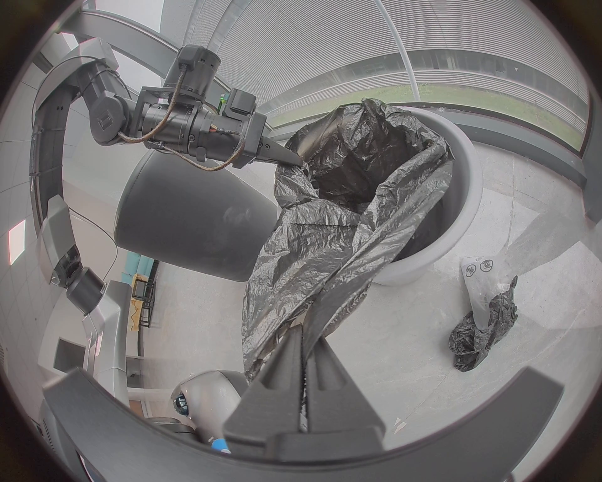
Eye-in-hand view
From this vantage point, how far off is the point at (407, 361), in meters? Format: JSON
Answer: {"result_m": 0.233}
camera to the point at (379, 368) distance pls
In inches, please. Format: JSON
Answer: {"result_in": 10.1}
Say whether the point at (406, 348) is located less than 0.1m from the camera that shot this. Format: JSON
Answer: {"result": false}
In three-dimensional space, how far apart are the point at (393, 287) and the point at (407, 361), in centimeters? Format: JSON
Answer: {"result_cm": 15.2}
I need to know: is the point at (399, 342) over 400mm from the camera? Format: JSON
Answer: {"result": false}
